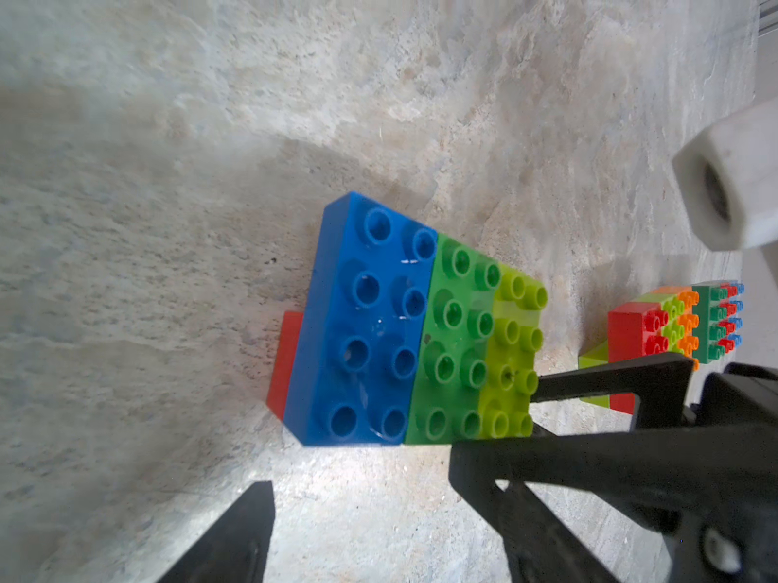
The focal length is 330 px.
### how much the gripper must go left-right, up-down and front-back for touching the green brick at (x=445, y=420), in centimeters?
Right: 1.8 cm / up: 0.9 cm / forward: 1.6 cm.

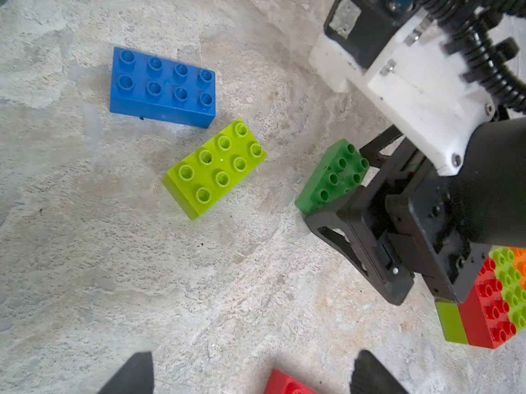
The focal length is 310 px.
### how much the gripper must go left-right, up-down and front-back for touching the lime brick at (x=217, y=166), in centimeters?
Left: 2.2 cm / up: 1.2 cm / forward: 11.2 cm.

